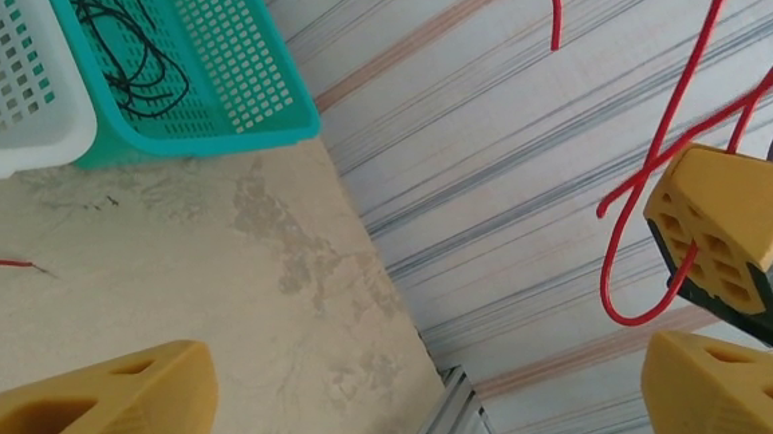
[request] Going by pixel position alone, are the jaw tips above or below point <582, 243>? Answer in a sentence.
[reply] The jaw tips appear below point <582, 243> in the image.
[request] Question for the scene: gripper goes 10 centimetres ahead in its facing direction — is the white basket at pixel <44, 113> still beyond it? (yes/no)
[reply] Yes.
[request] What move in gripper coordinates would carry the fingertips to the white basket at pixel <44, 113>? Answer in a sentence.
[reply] In gripper coordinates, the offset from the fingertips to the white basket at pixel <44, 113> is 25 centimetres to the left, 5 centimetres down and 25 centimetres forward.
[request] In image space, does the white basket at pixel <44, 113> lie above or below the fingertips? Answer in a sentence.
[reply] The white basket at pixel <44, 113> appears above the fingertips in the photo.
